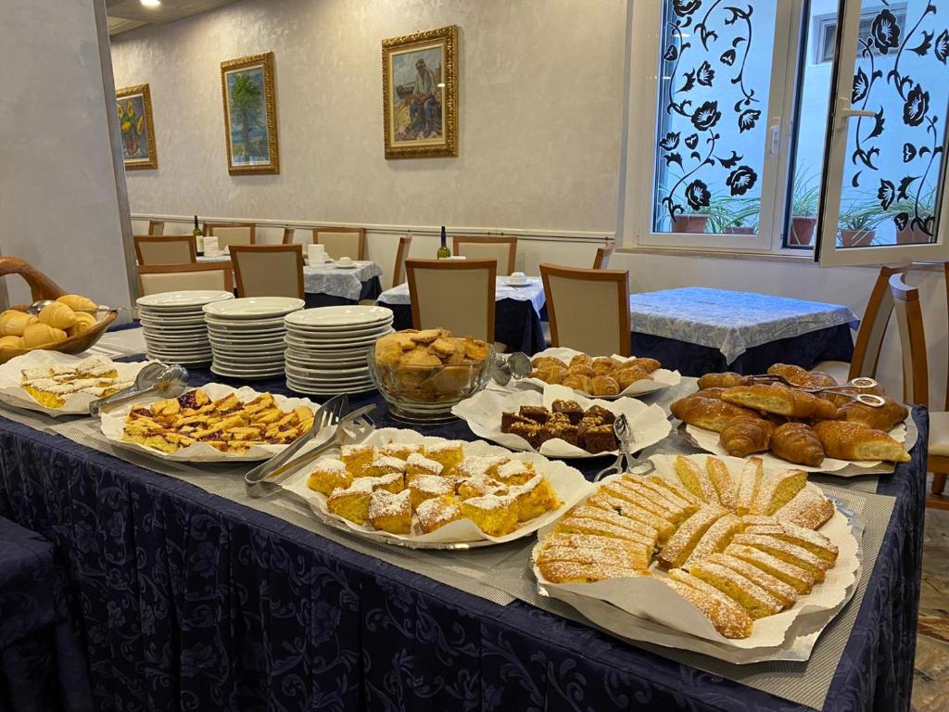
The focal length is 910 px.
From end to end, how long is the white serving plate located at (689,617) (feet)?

approx. 1.1 ft

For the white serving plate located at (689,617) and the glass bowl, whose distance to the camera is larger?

the glass bowl

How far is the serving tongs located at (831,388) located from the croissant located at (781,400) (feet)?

approx. 0.5 ft

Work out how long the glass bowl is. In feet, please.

approx. 0.6 ft

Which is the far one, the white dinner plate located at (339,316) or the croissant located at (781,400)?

the white dinner plate

